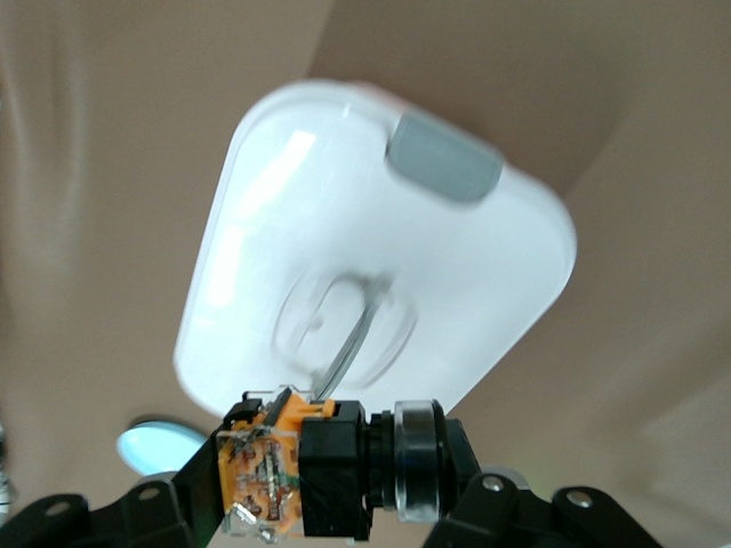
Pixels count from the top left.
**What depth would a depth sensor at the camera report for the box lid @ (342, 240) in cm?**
Around 29.5 centimeters.

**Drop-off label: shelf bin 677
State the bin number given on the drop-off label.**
Bin 677

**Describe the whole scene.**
A black gripper holds a small part with a clear and orange section, a black body and a silver ring. Behind it is a large white rounded lid or container with a grey tab, resting on a brownish surface. A pale blue round object sits at the lower left.

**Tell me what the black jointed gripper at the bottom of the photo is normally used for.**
It is used for grasping and holding objects.

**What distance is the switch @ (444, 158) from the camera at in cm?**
Around 25.0 centimeters.

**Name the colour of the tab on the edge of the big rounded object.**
The tab is grey.

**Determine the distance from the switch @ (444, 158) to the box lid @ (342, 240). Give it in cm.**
Around 8.7 centimeters.

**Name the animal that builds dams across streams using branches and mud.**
The beaver builds dams across streams.

